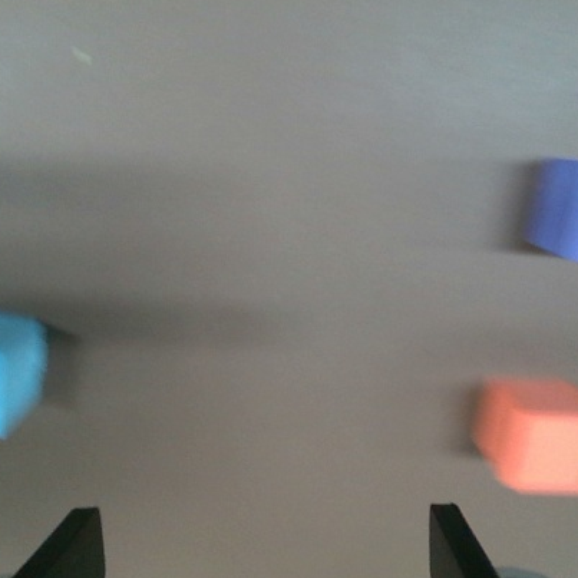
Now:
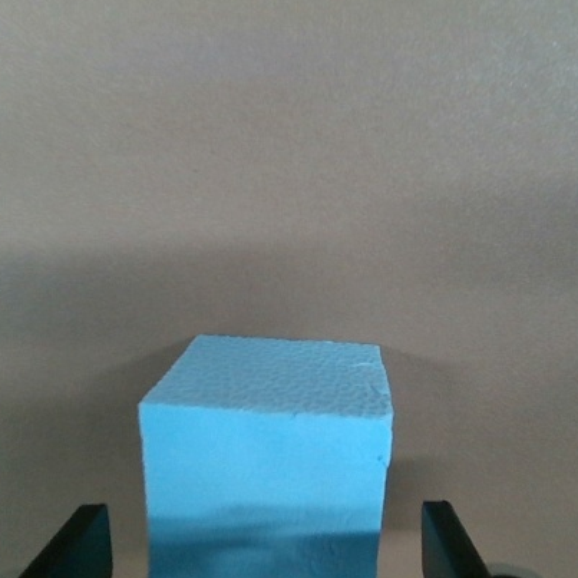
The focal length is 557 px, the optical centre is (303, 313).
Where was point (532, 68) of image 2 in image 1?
[113, 209]
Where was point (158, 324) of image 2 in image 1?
out of view
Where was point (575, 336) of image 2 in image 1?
[134, 322]
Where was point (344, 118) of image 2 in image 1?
[33, 215]
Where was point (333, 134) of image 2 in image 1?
[28, 221]
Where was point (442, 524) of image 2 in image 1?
on the gripper
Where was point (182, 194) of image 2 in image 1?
out of view
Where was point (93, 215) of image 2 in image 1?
out of view
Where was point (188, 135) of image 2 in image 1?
out of view
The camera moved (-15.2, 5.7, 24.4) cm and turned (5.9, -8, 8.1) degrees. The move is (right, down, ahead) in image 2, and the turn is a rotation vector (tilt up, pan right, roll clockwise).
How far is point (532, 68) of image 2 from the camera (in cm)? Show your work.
Match in image 1: (113, 209)
Lens distortion: small
Without the rotation = (113, 209) rotated by (-5.9, 8, -8.1) degrees = (190, 291)
Parallax in x = 190 - 532 = -342 px
Pixels from centre = 190 - 303 = -113 px
Depth = (focal length * move right - pixels from centre * move ahead) / parallax = (557 * (-15.2) - (-113) * 24.4) / (-342) = (-8466.4 - (-2757.2)) / (-342) = -5709.2 / (-342) = 16.7 cm
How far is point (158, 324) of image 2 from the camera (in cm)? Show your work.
Match in image 1: out of view, so can't triangulate
Depth by eye ≈ 19.2 cm
